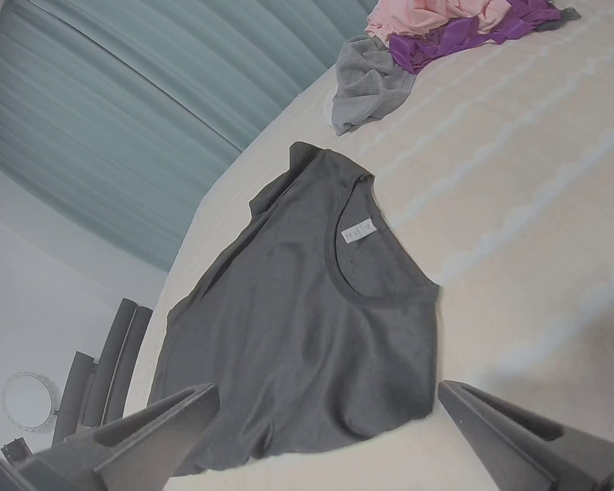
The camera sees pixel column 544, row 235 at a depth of 11.4 cm.
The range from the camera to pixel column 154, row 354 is 59.5 cm.
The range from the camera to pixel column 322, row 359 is 19.0 cm.
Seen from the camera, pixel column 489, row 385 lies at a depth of 10.0 cm.
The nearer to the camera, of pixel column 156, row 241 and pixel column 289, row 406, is pixel column 289, row 406.
